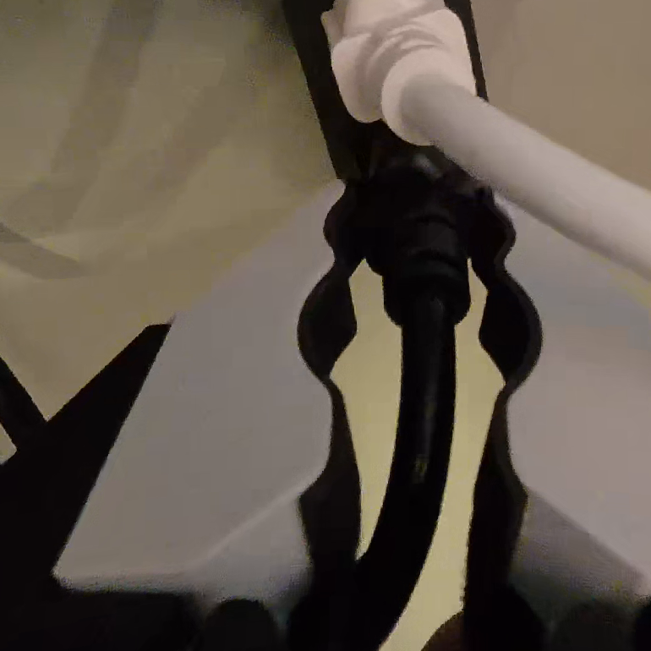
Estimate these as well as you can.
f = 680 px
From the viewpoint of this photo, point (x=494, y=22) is 15.8 cm away.
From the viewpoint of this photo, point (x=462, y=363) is 21.6 cm away.
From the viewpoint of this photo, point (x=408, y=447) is 9.7 cm away.
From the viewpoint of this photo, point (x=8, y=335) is 21.2 cm away.
